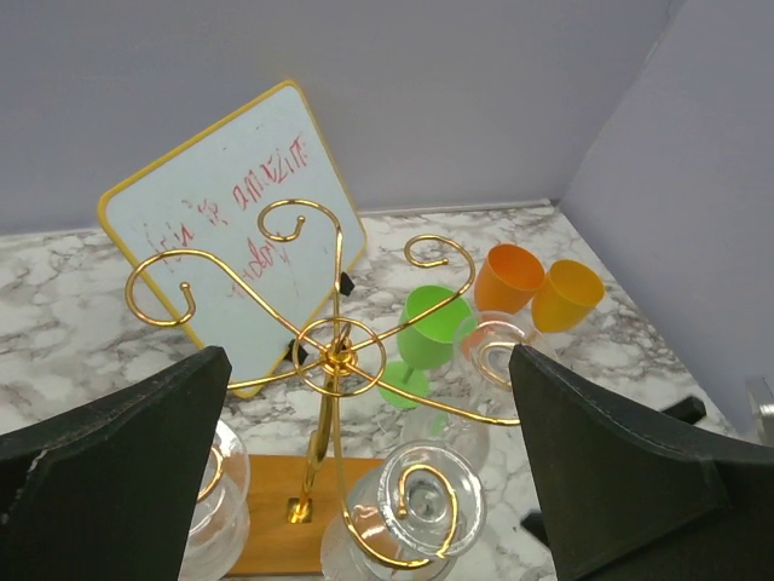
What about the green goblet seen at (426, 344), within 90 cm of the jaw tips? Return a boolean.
True
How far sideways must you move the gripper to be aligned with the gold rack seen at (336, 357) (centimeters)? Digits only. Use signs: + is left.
2.6
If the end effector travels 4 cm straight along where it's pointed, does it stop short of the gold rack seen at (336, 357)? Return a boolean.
True
